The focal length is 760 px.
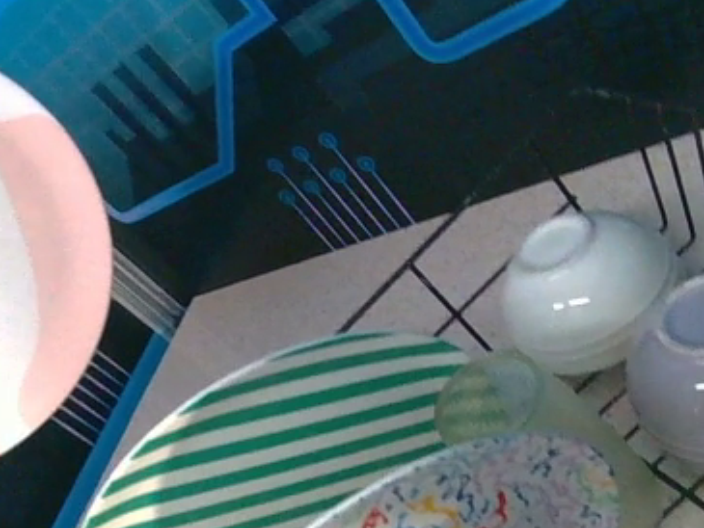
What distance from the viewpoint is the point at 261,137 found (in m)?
0.765

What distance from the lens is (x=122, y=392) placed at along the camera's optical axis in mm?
982

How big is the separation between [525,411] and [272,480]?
122 mm

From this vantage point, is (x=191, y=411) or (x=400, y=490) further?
(x=191, y=411)

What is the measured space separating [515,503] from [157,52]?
0.575 m

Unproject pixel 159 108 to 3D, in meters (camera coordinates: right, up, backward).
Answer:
(-0.199, 0.159, -0.778)

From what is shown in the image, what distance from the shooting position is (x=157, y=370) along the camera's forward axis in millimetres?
977

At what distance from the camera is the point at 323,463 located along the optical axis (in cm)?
36.7

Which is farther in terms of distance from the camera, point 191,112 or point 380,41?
point 191,112

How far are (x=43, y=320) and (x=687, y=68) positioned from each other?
0.483 m

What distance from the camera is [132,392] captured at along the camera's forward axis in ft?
3.176

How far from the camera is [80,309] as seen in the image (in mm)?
428

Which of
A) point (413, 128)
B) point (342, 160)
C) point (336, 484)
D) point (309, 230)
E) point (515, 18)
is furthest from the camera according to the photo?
point (309, 230)

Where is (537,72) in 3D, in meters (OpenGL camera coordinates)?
(0.142, 0.148, -0.626)

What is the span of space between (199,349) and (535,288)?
52.5 centimetres

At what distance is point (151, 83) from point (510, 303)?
0.441m

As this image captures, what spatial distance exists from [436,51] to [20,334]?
39.9 cm

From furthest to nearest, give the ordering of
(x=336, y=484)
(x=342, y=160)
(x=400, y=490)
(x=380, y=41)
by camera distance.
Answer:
(x=342, y=160)
(x=380, y=41)
(x=336, y=484)
(x=400, y=490)

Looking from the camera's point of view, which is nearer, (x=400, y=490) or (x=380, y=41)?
(x=400, y=490)

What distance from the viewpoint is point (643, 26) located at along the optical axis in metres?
0.577

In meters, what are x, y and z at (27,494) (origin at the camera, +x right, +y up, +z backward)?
(-0.390, -0.276, -0.849)

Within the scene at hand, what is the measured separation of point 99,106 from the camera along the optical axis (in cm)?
80.1

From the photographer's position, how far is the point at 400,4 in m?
0.619
